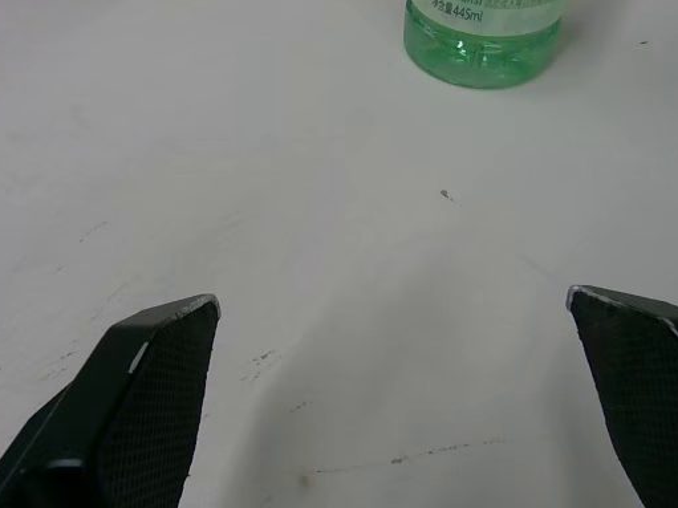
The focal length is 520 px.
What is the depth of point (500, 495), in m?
0.115
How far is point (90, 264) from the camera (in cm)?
15.3
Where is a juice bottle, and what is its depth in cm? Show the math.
Position in the image: (488, 16)
Endpoints: (404, 22), (560, 22)
Size in the image = 560 - 404 = 156 px
Physical size ≈ 6.0 cm
Depth = focal length * physical size / size in the image = 520 * 6.0 / 156 = 20.0 cm
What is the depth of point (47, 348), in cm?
13.8
